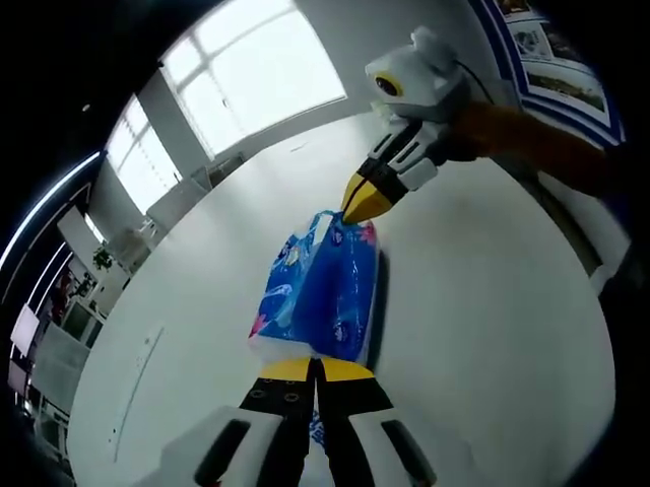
What's the camera's distance to the white bench at 488,305? In centimetres, please. Digits only. 13.2
If I'm looking through this camera, how far away is the point at 185,155? In centimetres, please. Digits only. 217.0
How much further from the camera does the point at 139,256 appear to be than the point at 447,112? In centimetres, please. Digits only. 163.0
Depth of the point at 501,305 from the viewer? In centimetres, please. Digits only. 12.5
